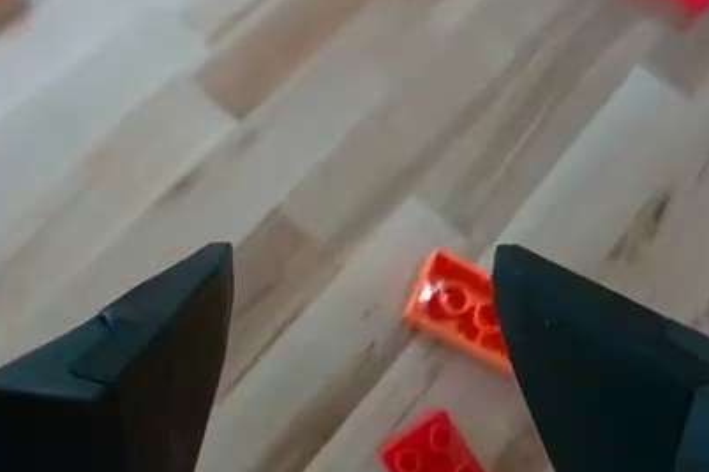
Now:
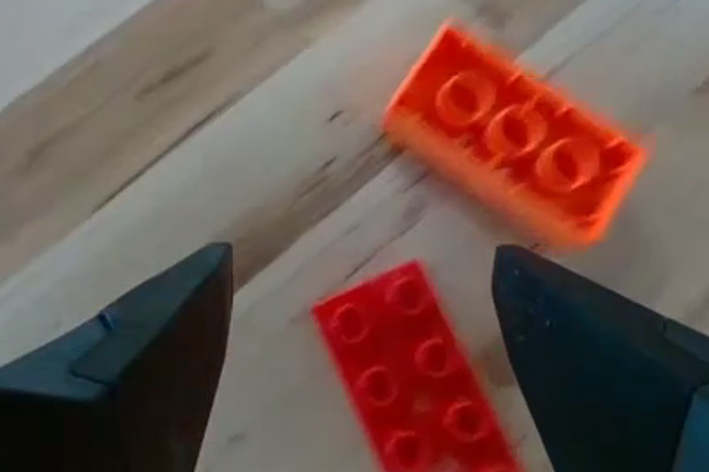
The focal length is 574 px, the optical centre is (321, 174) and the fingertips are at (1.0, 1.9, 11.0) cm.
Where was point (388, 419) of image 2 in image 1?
out of view
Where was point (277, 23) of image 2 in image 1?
[320, 253]
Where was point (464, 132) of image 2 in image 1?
[457, 318]
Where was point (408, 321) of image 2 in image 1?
[444, 456]
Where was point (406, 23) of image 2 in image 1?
[407, 240]
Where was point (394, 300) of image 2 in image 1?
[434, 441]
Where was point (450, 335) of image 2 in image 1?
[474, 459]
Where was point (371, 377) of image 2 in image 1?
out of view
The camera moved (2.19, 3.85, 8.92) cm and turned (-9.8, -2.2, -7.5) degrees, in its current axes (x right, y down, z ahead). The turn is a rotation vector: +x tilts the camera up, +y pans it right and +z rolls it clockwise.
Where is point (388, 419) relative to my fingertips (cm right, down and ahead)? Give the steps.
In image 1: out of view, so can't triangulate
Depth ≈ 13.6 cm
Right of the camera = (x - centre x) * depth / focal length = (388 - 321) * 13.6 / 574 = 1.6 cm
Down from the camera = (y - centre y) * depth / focal length = (419 - 174) * 13.6 / 574 = 5.8 cm
Offset = (right, down, depth) - fingertips = (1.6, 5.8, 13.6) - (1.0, 1.9, 11.0) = (0.6, 3.9, 2.6) cm
Between the fingers? no
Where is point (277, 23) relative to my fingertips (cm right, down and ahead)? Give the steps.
In image 1: (320, 253)
Lens distortion: small
Corrected for the turn = (320, 253) rotated by (9.8, 2.2, 7.5) degrees = (338, 155)
Shift in y = 155 - 23 = 132 px
Pixels from centre = 155 - 174 = -19 px
Depth = (focal length * move down - pixels from centre * move ahead) / shift = (574 * 3.85 - (-19) * 8.92) / 132 = (2209.9 - (-169.48)) / 132 = 2379.38 / 132 = 18.0 cm
Right of the camera = (x - centre x) * depth / focal length = (277 - 321) * 18.0 / 574 = -1.4 cm
Down from the camera = (y - centre y) * depth / focal length = (23 - 174) * 18.0 / 574 = -4.7 cm
Offset = (right, down, depth) - fingertips = (-1.4, -4.7, 18.0) - (1.0, 1.9, 11.0) = (-2.4, -6.6, 7.0) cm
Between the fingers? no
